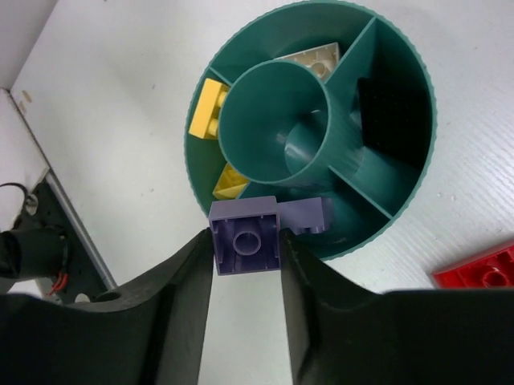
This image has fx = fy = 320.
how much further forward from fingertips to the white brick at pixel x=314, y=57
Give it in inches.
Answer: 5.2 inches
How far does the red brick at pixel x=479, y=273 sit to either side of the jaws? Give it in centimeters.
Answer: right by 14.5 centimeters
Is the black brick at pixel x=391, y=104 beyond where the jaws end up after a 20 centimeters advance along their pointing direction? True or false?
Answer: false
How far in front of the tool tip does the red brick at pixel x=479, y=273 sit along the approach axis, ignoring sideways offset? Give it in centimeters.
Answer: 0.7 centimeters
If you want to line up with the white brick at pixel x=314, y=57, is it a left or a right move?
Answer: right
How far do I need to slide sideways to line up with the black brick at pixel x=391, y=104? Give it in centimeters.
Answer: right by 8.5 centimeters
